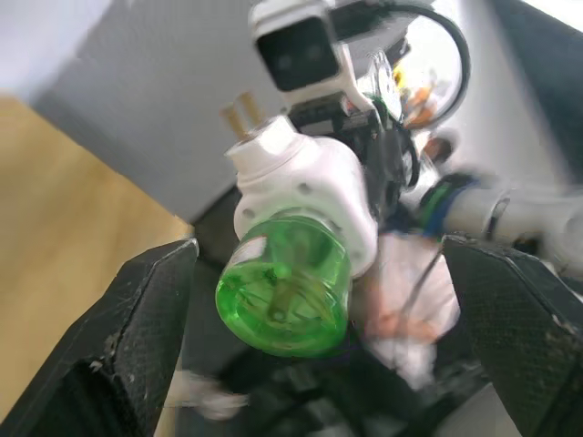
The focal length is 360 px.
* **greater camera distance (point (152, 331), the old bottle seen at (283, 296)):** the old bottle seen at (283, 296)
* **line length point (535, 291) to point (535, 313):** 0.4 centimeters
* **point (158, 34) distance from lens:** 56.9 centimeters
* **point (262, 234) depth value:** 11.4 centimeters
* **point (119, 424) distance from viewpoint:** 6.2 centimeters
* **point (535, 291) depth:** 6.7 centimeters
